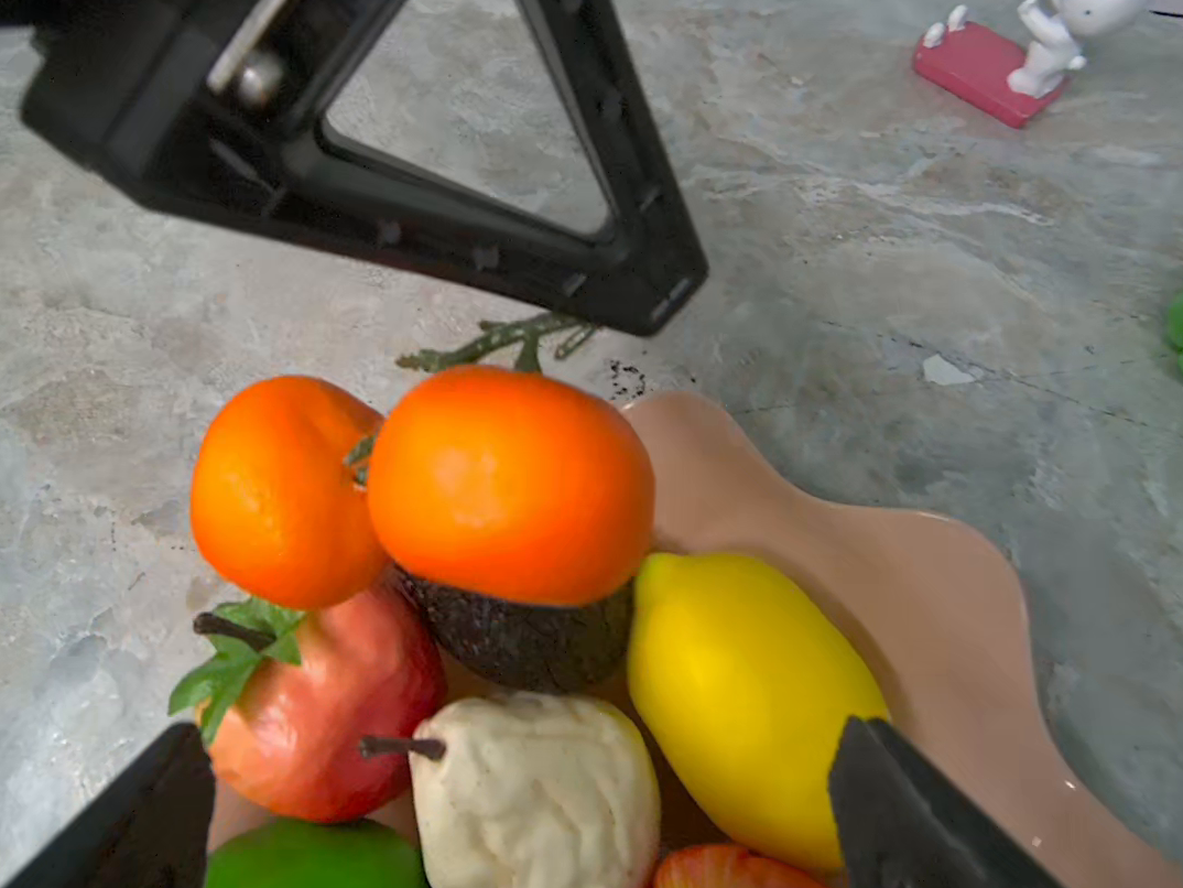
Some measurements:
I'd like to know the width of the small orange at x=508, y=477. Approximately 39 millimetres
Please tell me the depth of the avocado at x=530, y=647 as seen from the camera. Approximately 195 millimetres
